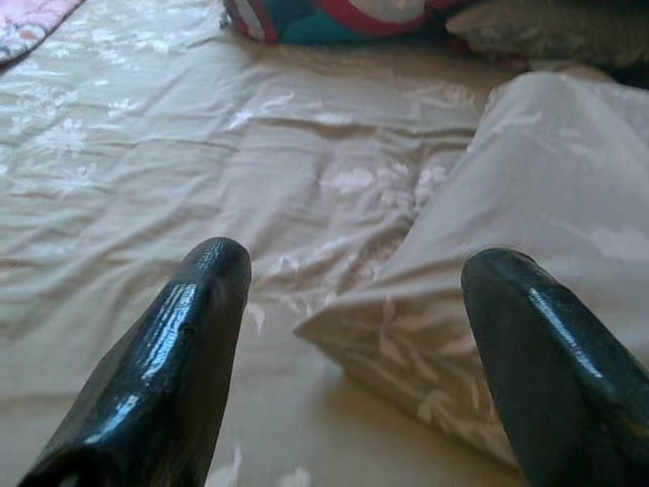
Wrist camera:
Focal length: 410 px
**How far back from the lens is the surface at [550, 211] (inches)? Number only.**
16.6

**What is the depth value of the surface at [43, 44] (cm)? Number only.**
73.7

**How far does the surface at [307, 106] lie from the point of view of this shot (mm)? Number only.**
698

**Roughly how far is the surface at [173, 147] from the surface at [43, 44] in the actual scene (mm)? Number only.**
404

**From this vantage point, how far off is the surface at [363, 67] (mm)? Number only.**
799

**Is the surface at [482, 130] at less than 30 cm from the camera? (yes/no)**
No

